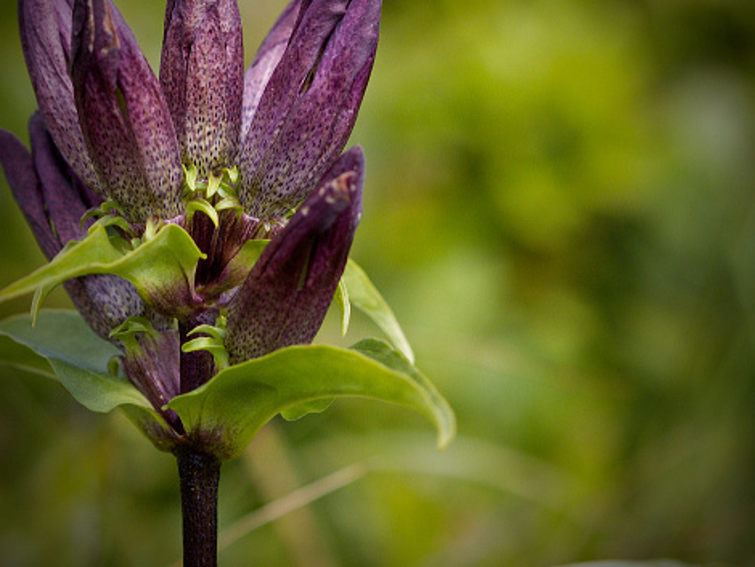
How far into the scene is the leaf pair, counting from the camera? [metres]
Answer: 0.139 m
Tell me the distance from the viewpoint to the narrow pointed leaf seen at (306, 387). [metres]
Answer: 0.137 m
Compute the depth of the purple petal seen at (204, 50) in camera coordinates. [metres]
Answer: 0.144 m
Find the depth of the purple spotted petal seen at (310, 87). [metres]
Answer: 0.147 m
